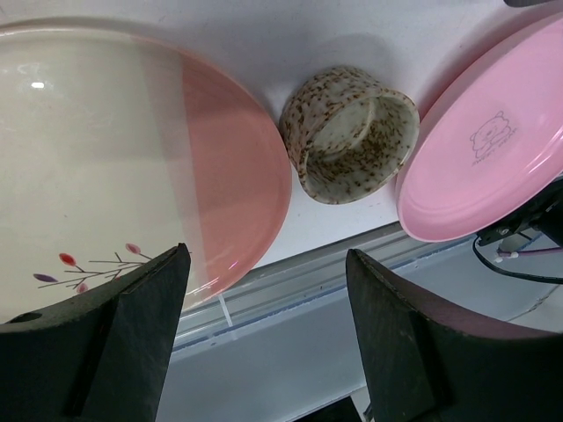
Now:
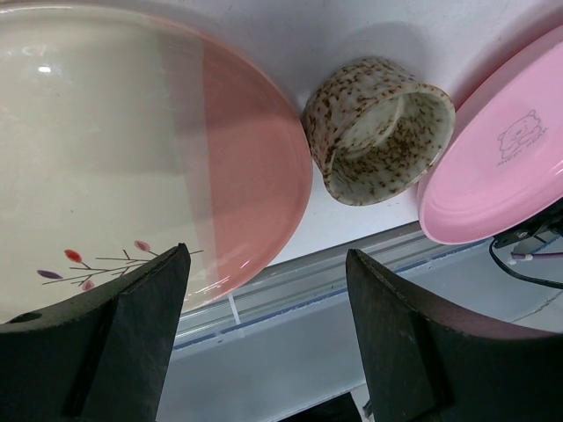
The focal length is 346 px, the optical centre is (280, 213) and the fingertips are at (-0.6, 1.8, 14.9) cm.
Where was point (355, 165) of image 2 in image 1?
[333, 167]
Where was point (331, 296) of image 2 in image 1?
[320, 297]
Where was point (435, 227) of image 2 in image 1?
[416, 225]
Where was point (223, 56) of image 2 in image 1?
[200, 68]
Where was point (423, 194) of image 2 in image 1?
[399, 193]
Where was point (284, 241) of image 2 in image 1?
[269, 242]
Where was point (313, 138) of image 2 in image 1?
[289, 142]
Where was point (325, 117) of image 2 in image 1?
[299, 122]
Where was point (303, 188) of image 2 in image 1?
[283, 189]
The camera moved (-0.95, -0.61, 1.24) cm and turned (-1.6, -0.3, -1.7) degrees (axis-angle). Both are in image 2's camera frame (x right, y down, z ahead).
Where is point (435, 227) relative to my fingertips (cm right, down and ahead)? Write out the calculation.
In image 1: (416, 225)
Lens distortion: small
With the camera's turn undone = (416, 225) rotated by (1.6, 0.3, 1.7) degrees = (418, 219)
Disparity in x = 418 - 435 = -17 px
Pixels from centre = 418 - 280 = 138 px
Depth = (focal length * move right - pixels from centre * move ahead) / disparity = (346 * (-0.95) - 138 * 1.24) / (-17) = (-328.7 - 171.12) / (-17) = -499.82 / (-17) = 29.4 cm
Right of the camera = (x - centre x) * depth / focal length = (435 - 280) * 29.4 / 346 = 13.2 cm
Down from the camera = (y - centre y) * depth / focal length = (227 - 213) * 29.4 / 346 = 1.2 cm
Offset = (right, down, depth) - fingertips = (13.2, 1.2, 29.4) - (-0.6, 1.8, 14.9) = (13.8, -0.6, 14.5) cm
If I closed now, would that point be between the fingertips? no
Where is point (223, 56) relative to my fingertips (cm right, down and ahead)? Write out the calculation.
In image 1: (200, 68)
Lens distortion: small, but there's too little parallax to triangulate reliably
Depth by eye ~ 14.3 cm
Right of the camera = (x - centre x) * depth / focal length = (223 - 280) * 14.3 / 346 = -2.4 cm
Down from the camera = (y - centre y) * depth / focal length = (56 - 213) * 14.3 / 346 = -6.5 cm
Offset = (right, down, depth) - fingertips = (-2.4, -6.5, 14.3) - (-0.6, 1.8, 14.9) = (-1.8, -8.3, -0.6) cm
If I closed now, would that point be between the fingertips? no
